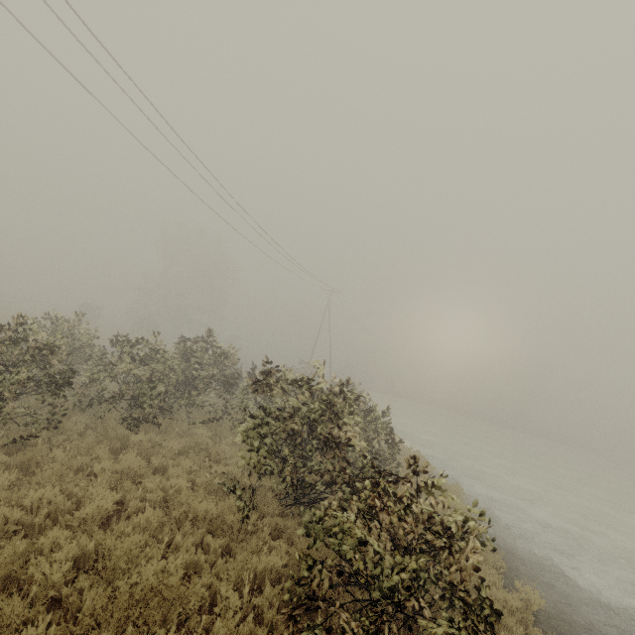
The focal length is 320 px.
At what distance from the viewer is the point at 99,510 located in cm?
577

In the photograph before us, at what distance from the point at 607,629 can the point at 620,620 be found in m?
0.92

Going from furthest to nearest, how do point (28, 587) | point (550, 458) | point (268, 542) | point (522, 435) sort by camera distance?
1. point (522, 435)
2. point (550, 458)
3. point (268, 542)
4. point (28, 587)

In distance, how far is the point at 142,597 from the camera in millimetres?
4098

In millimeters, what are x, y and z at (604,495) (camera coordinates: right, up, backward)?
(20426, -12665, -22578)

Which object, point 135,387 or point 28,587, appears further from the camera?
point 135,387

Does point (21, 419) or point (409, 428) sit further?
point (409, 428)

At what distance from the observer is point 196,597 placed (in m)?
4.51

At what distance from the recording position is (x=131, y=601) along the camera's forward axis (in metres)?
4.05

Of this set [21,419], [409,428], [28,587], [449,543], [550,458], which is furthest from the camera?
[550,458]

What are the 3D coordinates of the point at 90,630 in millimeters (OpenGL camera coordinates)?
(-2601, -3591, -3643)

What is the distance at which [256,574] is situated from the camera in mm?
5566

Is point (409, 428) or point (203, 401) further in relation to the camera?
point (409, 428)

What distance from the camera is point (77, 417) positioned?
991 cm

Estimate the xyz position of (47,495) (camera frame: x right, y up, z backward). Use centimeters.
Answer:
(-489, -322, -574)

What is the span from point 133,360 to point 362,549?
9.69m

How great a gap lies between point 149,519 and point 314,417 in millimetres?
3661

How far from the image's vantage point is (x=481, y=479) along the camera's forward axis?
17.0m

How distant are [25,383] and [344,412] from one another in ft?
24.2
